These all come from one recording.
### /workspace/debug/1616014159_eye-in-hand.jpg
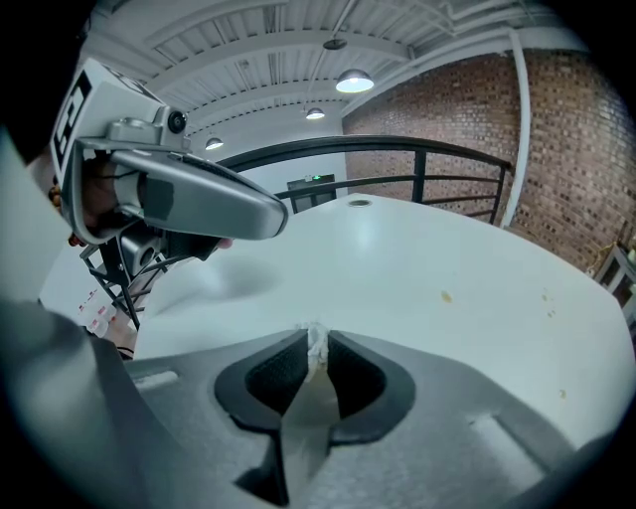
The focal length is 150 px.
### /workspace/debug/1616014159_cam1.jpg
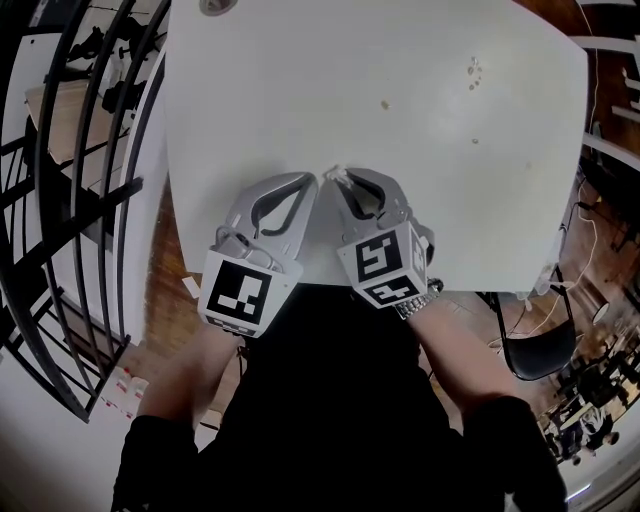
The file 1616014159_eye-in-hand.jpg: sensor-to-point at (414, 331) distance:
10.2 cm
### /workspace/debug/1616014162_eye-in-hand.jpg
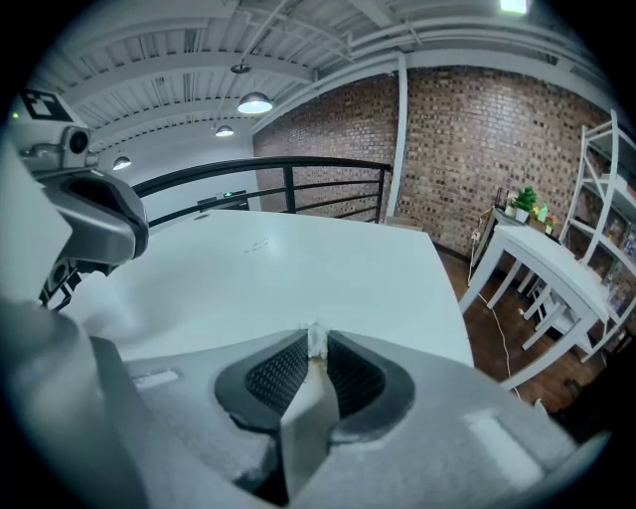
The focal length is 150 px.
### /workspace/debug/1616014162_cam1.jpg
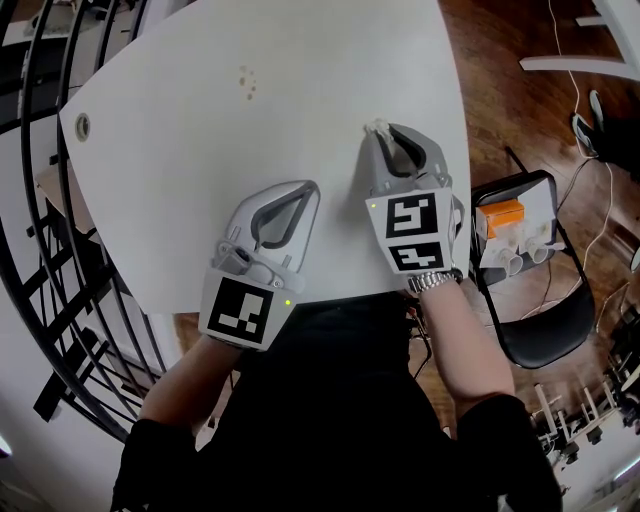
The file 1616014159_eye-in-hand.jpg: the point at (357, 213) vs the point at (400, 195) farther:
the point at (400, 195)
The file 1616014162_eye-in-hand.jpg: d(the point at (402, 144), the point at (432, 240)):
127.6 cm
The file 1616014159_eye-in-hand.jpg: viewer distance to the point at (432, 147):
65.7 cm
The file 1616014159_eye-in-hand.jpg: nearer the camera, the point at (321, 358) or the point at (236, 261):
the point at (321, 358)
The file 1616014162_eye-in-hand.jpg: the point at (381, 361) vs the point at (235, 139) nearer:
the point at (381, 361)
